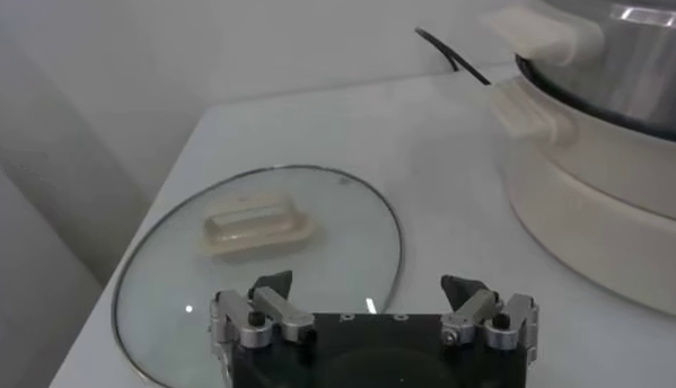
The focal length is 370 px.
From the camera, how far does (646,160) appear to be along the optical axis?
0.744ft

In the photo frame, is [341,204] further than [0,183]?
No

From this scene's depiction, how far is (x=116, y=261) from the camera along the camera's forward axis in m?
0.916

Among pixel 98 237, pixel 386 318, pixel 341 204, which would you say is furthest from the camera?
pixel 98 237

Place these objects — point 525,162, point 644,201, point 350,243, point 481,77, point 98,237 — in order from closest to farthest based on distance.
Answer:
1. point 644,201
2. point 525,162
3. point 350,243
4. point 481,77
5. point 98,237

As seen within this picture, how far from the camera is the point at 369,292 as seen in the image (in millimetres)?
333

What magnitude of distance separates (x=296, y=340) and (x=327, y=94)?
556 millimetres

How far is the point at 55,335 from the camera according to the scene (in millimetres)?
633

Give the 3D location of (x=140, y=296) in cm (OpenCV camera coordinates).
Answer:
(-19.2, 9.9, 36.5)

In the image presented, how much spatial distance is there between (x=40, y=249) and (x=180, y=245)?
395 millimetres

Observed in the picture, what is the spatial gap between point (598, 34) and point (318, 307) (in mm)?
285

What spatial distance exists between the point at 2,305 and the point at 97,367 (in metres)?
0.372

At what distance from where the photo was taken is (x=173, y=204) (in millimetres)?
474

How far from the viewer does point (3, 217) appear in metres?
0.575

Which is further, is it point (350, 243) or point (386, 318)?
point (350, 243)

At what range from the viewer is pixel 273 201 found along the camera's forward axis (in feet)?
1.161

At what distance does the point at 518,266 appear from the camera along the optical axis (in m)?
0.334

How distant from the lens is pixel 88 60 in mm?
616

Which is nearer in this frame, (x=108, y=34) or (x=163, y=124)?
(x=108, y=34)

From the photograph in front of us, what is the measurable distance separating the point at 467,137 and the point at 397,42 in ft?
0.747

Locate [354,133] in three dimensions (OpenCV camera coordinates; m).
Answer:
(0.025, -0.088, 0.543)

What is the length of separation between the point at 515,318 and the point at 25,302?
720 millimetres

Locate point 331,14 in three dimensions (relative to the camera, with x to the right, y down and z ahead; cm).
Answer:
(-1.1, -28.7, 58.8)
